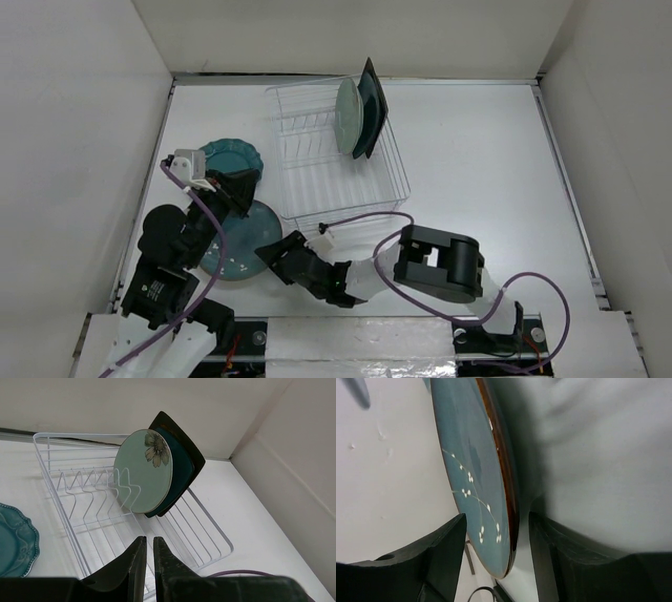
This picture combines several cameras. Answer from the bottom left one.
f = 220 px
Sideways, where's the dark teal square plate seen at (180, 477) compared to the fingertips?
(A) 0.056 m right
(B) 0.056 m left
(A) 0.056 m right

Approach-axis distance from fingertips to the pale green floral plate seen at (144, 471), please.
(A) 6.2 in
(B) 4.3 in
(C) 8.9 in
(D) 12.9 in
(D) 12.9 in

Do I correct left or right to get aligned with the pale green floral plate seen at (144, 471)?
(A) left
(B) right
(A) left

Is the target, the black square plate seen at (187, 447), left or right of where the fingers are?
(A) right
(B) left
(A) right

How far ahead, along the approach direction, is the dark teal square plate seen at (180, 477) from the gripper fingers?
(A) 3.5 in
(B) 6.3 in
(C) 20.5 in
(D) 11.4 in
(D) 11.4 in

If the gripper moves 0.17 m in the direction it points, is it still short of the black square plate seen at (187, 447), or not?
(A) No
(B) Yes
(B) Yes

